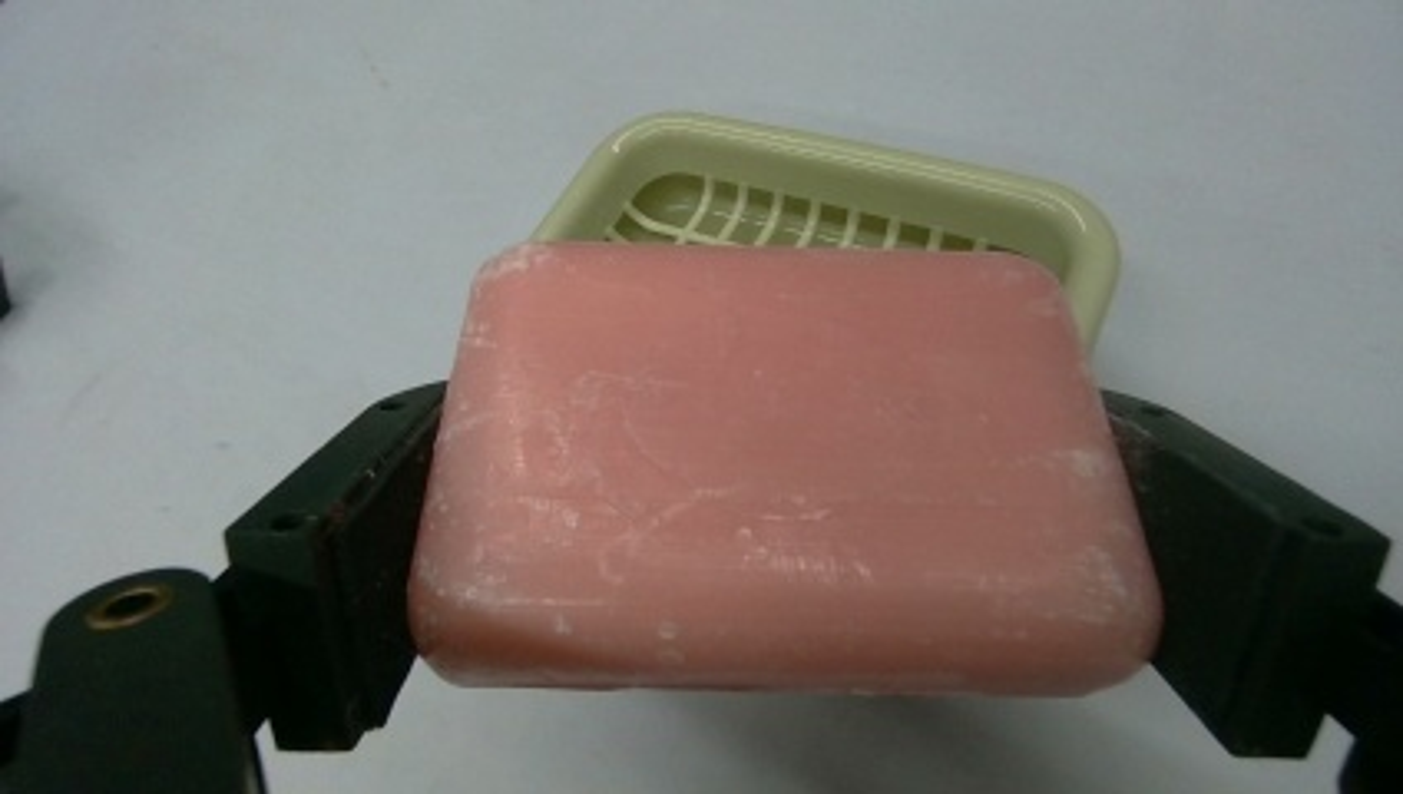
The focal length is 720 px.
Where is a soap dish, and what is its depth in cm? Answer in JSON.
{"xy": [703, 180], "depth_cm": 18.2}
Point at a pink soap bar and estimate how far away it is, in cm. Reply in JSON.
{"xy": [775, 484], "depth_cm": 6.9}
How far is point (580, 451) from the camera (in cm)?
7.1
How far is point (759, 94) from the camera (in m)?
0.224
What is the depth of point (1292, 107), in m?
0.176
